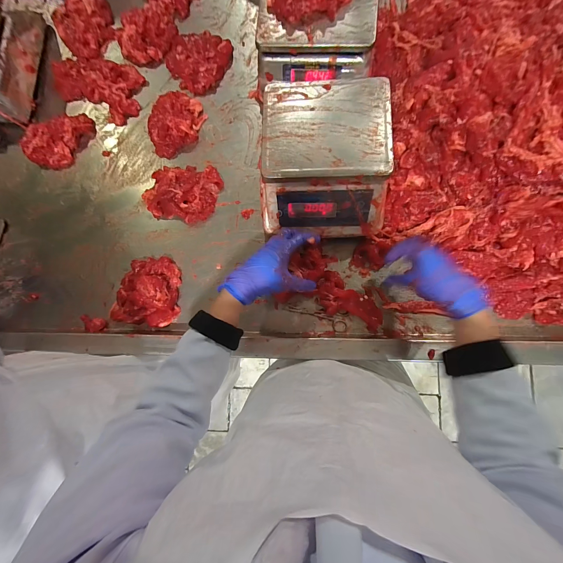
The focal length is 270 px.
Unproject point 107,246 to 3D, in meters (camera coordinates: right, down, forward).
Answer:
(-0.391, -0.079, 0.600)

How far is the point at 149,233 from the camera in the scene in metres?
0.60

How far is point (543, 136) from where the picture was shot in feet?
1.43

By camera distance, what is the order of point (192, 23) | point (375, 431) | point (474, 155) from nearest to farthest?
point (375, 431), point (474, 155), point (192, 23)

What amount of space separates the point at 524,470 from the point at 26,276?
91.4 cm

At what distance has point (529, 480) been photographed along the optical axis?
10.36 inches

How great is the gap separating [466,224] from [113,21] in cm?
94.6

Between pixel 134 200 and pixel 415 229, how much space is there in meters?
0.61

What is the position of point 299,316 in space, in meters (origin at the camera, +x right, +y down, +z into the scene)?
(0.037, 0.070, 0.539)

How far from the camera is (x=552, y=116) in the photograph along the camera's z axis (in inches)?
16.94

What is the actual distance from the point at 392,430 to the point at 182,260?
49.4 cm

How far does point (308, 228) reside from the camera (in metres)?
0.51

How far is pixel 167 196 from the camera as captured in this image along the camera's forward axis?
558mm

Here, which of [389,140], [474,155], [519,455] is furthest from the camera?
[474,155]

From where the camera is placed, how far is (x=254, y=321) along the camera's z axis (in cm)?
55.2

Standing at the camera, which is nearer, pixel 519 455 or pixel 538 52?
pixel 519 455

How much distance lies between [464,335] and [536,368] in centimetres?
128.3

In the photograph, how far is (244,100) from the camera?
61.8 cm

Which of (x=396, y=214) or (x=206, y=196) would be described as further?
(x=206, y=196)

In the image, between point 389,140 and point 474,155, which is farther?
point 474,155

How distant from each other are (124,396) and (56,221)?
45.3 centimetres

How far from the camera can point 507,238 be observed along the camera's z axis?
1.538 feet

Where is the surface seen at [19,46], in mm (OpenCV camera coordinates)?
(-610, -546, 620)
